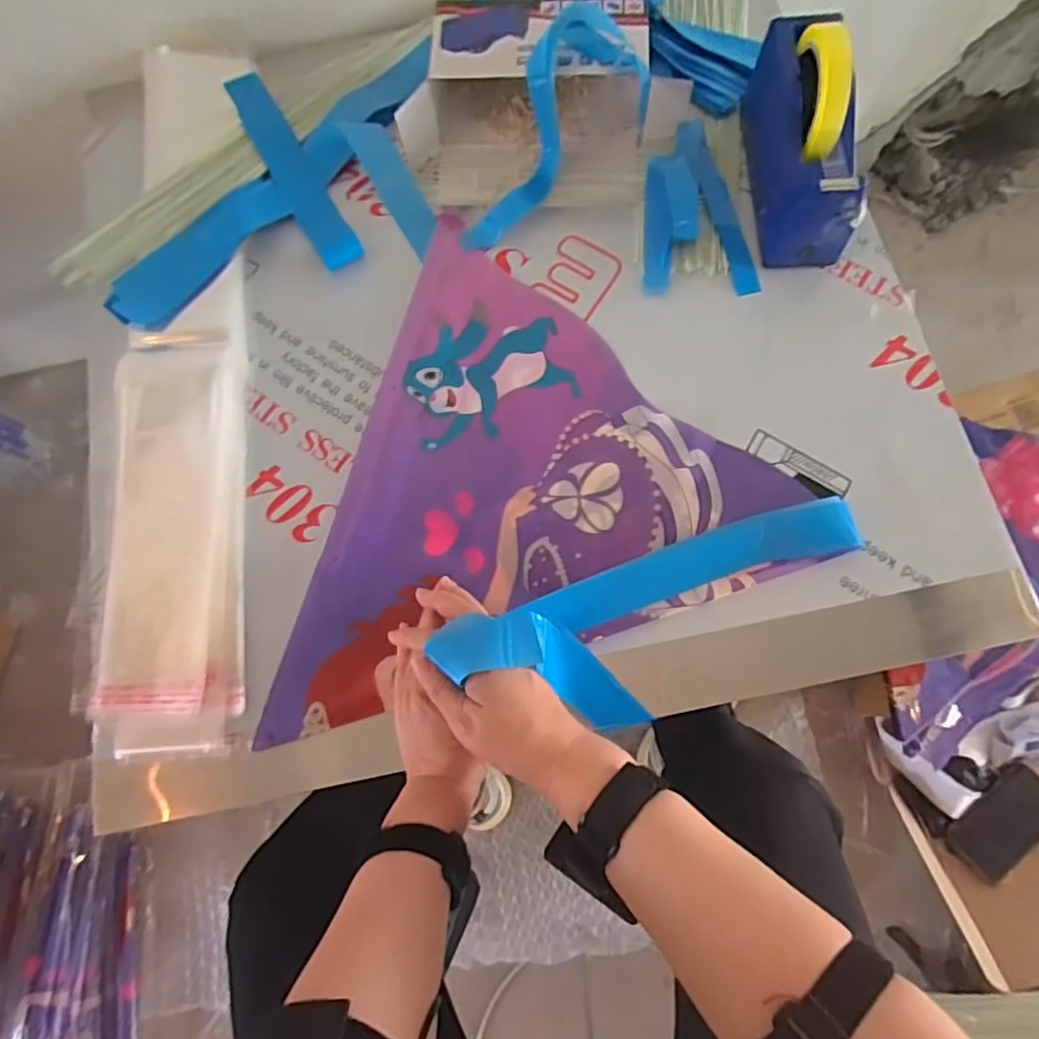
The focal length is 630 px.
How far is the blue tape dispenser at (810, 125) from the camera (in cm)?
57.4
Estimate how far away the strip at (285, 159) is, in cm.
66.3
